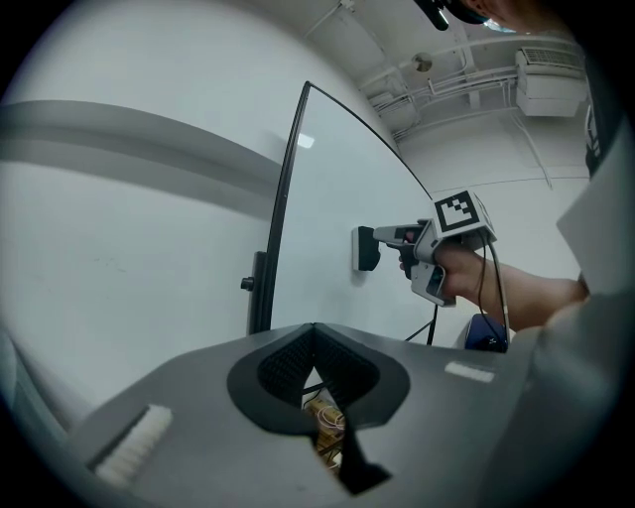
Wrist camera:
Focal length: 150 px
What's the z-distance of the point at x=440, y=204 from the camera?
17.2 centimetres or so.
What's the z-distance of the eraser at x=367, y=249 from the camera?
36.7 centimetres or so.
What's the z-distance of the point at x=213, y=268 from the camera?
45.6 centimetres or so.
